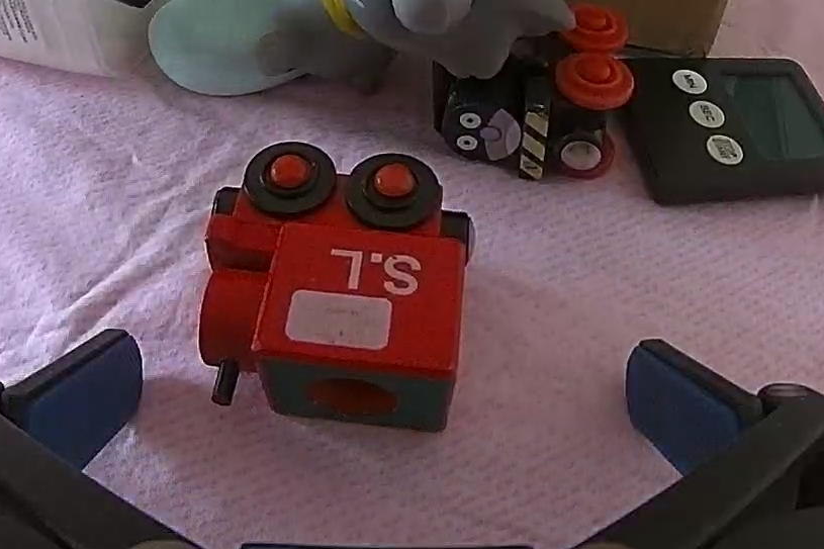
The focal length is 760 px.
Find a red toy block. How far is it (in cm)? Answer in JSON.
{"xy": [336, 284], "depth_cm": 13.5}
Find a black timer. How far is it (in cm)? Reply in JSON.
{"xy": [712, 128], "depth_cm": 19.5}
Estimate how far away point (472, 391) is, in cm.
15.1
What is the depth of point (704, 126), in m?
0.20
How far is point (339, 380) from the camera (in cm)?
13.2
